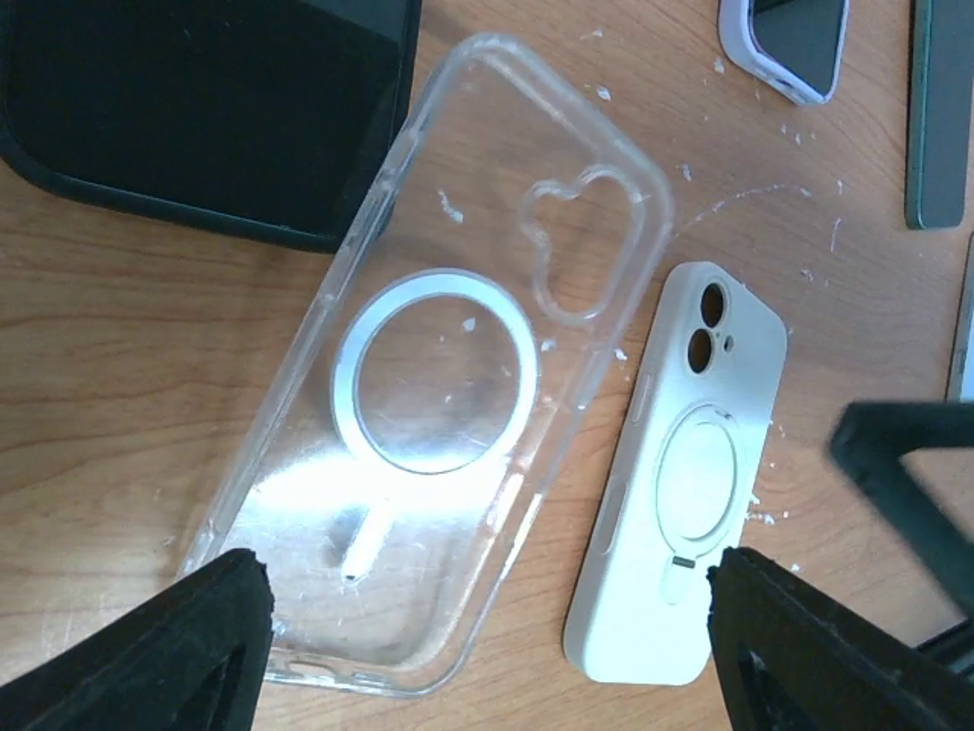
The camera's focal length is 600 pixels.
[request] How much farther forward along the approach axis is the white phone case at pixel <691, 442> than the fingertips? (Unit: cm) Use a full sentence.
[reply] To be level with the white phone case at pixel <691, 442>, the gripper must still advance 11.1 centimeters.
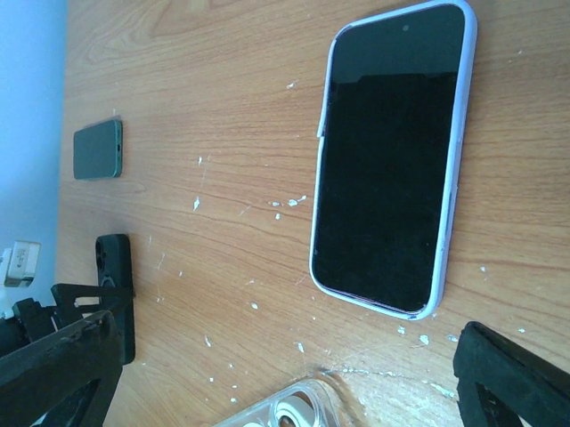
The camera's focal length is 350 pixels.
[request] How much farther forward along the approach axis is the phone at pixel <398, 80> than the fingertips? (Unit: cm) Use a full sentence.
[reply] To be level with the phone at pixel <398, 80>, the gripper must still advance 11.3 centimeters.
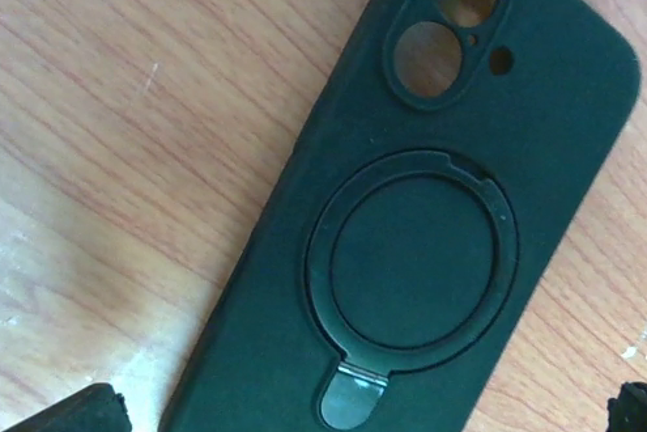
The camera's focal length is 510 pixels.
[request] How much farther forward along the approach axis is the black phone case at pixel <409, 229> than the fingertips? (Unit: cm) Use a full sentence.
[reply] To be level with the black phone case at pixel <409, 229>, the gripper must still advance 4.0 centimeters.
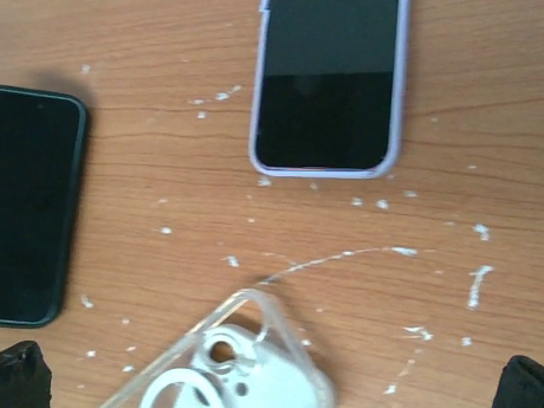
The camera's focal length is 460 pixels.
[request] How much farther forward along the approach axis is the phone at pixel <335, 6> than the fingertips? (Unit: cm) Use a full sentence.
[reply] To be level with the phone at pixel <335, 6>, the gripper must still advance 18.8 centimeters.
